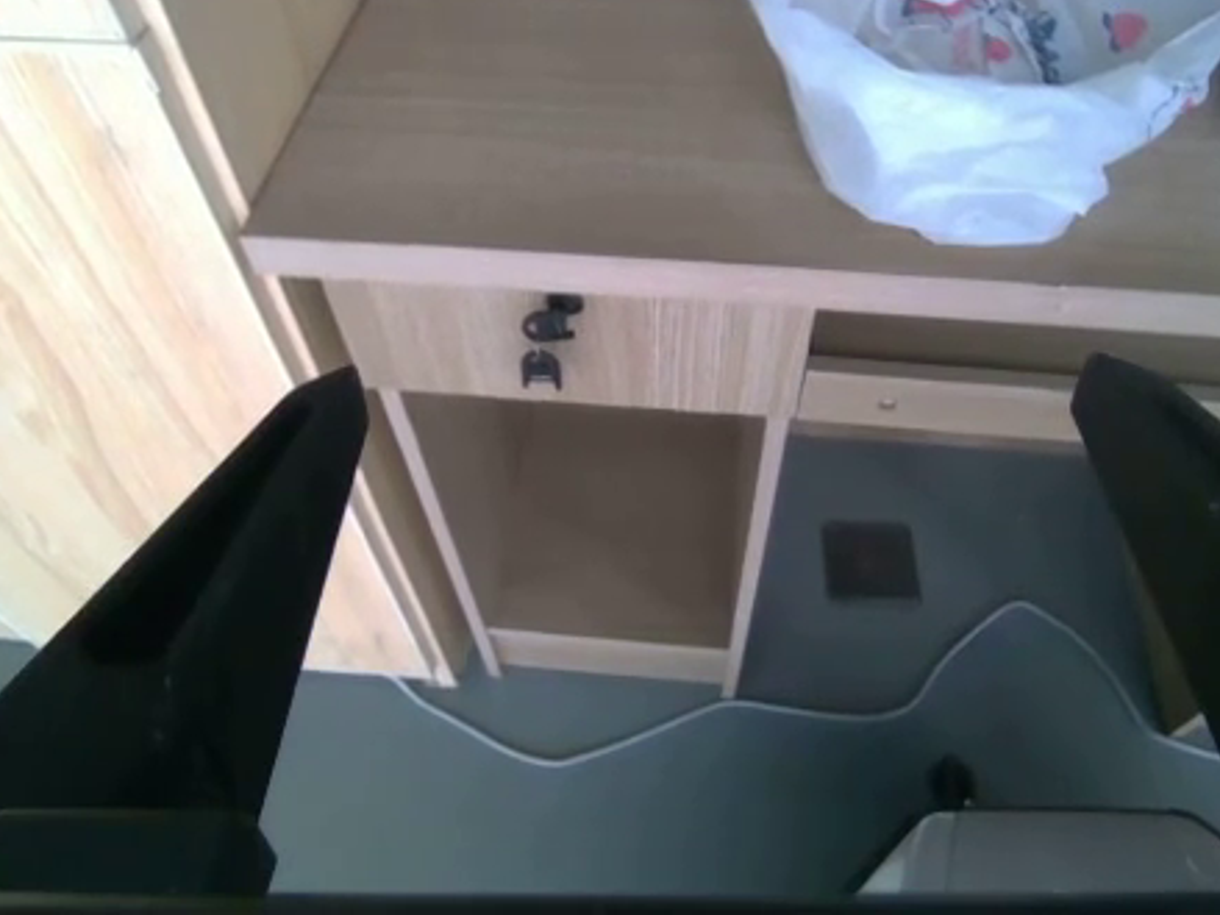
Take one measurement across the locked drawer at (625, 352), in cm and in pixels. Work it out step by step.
True size ≈ 28.5 cm
Opposite edges: (345, 337), (801, 362)
Apparent size = √((801 - 345)² + (362 - 337)²) = 457 px
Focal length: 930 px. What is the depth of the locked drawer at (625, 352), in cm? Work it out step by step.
Depth = focal length · true size / apparent size = 930 · 28.5 / 457 = 58.0 cm
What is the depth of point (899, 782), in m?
1.000
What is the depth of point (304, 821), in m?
0.968
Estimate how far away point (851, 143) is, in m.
0.485
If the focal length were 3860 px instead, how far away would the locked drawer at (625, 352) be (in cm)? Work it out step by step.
Depth = focal length · true size / apparent size = 3860 · 28.5 / 457 = 240.7 cm
